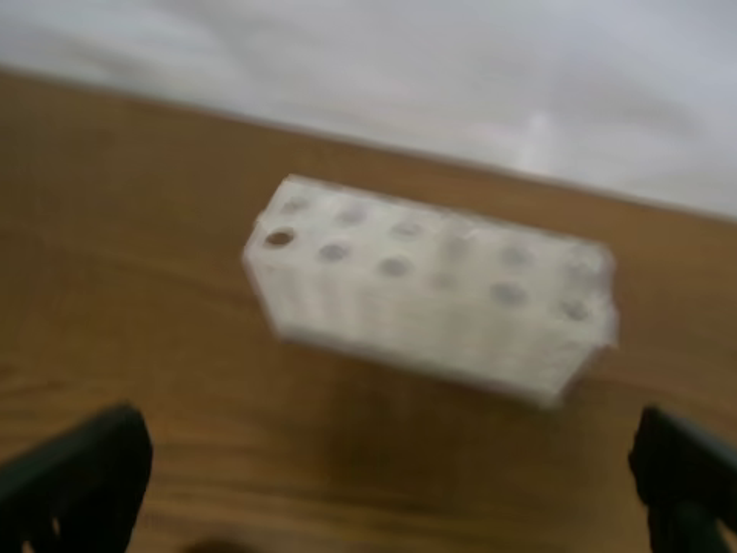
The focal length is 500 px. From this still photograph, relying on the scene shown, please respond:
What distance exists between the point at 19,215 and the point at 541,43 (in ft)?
1.33

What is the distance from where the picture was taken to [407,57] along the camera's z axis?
0.35 meters

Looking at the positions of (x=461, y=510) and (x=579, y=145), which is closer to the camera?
(x=461, y=510)

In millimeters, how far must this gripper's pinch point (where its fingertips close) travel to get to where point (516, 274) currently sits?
168

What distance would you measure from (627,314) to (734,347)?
7.0 cm

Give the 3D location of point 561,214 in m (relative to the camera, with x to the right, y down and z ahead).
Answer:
(0.150, -0.048, 0.383)

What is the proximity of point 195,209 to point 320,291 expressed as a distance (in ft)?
0.57

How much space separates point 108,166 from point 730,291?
1.617 ft

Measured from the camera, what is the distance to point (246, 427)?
0.30m

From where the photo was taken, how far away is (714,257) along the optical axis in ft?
1.16

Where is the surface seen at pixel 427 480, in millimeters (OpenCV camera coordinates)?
(33, 115, 279)

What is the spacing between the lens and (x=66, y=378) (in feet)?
1.06

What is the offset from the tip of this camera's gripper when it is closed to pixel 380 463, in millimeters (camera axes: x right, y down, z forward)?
(2, 77, 189)

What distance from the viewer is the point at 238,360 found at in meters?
0.33

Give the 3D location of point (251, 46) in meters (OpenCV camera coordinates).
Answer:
(-0.091, -0.178, 0.393)

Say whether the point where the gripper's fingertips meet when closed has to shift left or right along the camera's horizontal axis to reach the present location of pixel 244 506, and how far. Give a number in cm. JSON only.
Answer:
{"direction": "left", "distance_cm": 7.3}

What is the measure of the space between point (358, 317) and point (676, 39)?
25.0 cm

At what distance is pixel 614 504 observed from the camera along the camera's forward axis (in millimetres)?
266

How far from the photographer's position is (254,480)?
283 mm

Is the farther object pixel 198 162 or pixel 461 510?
pixel 198 162

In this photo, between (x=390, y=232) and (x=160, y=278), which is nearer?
(x=390, y=232)

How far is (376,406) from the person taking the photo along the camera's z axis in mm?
305

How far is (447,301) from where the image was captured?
247 mm

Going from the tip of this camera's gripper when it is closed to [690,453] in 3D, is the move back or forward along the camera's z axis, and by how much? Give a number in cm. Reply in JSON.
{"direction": "back", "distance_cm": 2.1}

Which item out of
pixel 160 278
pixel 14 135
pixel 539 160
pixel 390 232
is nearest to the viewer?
pixel 390 232

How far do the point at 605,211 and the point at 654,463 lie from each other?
1.104 ft

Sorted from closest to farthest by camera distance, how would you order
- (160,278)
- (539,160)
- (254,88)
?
(160,278)
(539,160)
(254,88)
